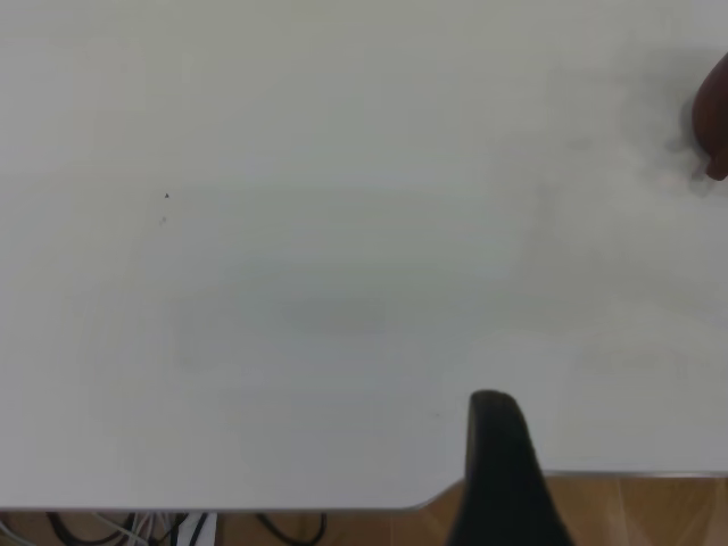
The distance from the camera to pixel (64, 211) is 54 centimeters.
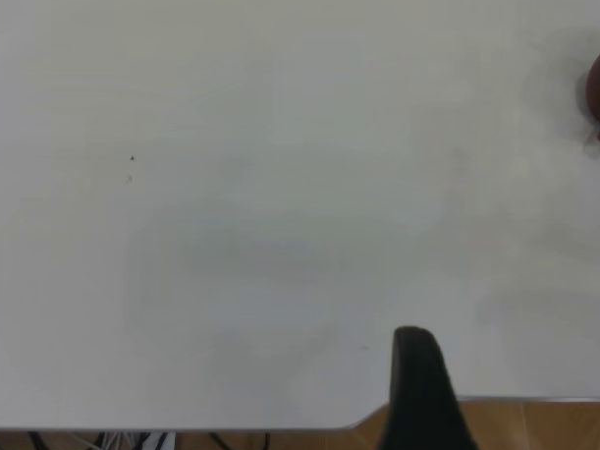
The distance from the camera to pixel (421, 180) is 54 centimeters.
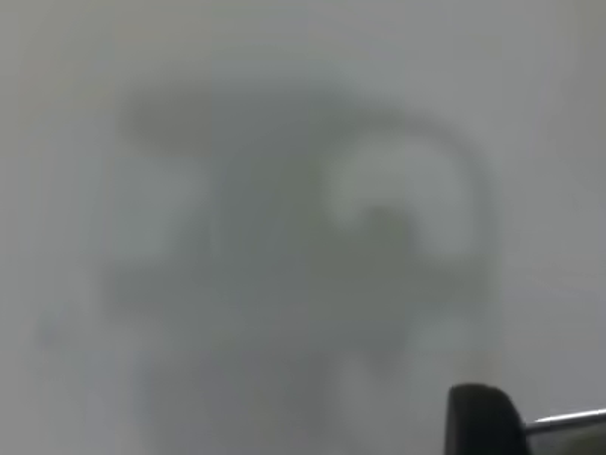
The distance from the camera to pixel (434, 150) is 41 centimeters.
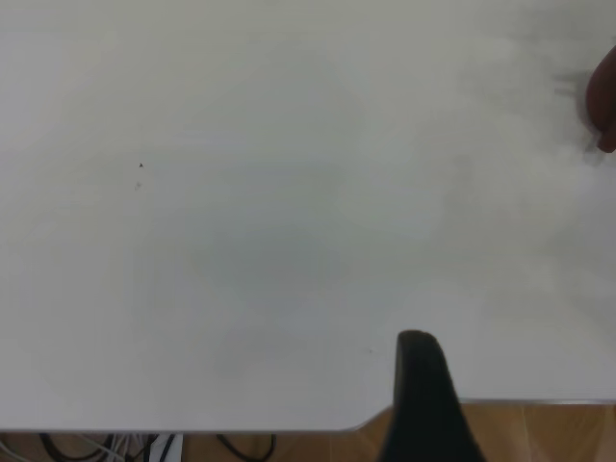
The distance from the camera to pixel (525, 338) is 48 centimeters.
